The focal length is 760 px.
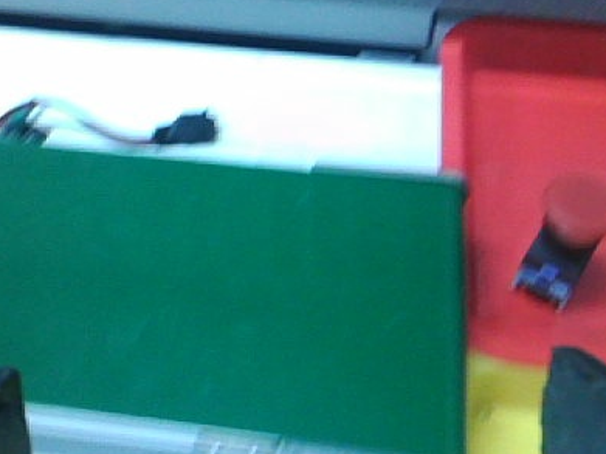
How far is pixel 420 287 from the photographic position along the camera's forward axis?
0.358 m

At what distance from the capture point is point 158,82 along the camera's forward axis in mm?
528

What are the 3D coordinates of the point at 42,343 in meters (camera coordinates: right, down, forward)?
(-0.117, 0.052, 0.341)

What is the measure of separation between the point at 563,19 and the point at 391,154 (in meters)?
0.139

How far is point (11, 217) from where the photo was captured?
0.379m

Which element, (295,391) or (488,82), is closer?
(295,391)

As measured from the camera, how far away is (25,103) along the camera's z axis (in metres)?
0.517

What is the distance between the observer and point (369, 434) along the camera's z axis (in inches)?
12.55

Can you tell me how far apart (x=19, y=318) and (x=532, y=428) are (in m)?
0.255

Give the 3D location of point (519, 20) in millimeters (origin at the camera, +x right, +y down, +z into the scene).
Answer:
(140, -133, 498)

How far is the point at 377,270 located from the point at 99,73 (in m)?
0.278

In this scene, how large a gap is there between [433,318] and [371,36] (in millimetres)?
257

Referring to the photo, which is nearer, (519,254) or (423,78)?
(519,254)

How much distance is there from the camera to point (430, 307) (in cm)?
35.2

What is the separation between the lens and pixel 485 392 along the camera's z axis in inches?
15.34

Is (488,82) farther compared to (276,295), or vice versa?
(488,82)

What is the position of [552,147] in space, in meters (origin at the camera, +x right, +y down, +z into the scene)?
(0.159, -0.051, 0.495)

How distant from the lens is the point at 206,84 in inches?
20.74

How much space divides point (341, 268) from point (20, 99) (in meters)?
0.284

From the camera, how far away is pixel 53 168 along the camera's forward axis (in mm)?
396

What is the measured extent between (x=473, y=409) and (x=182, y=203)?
0.179 meters

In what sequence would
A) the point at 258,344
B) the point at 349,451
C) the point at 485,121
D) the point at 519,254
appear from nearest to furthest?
1. the point at 349,451
2. the point at 258,344
3. the point at 519,254
4. the point at 485,121

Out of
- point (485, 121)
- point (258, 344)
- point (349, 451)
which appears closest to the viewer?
point (349, 451)
